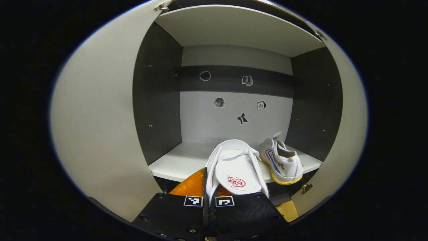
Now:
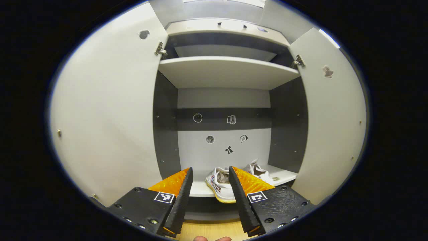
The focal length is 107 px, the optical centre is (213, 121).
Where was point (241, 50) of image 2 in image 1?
out of view
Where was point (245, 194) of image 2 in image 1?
on the gripper
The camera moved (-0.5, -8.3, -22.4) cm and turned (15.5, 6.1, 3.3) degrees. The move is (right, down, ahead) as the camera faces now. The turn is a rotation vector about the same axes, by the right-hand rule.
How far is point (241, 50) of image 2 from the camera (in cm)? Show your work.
Same point in image 1: out of view, so can't triangulate
Depth by eye ≈ 35.1 cm
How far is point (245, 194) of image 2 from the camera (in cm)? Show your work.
Same point in image 1: it moves with the camera, so can't triangulate
Depth by eye ≈ 7.3 cm
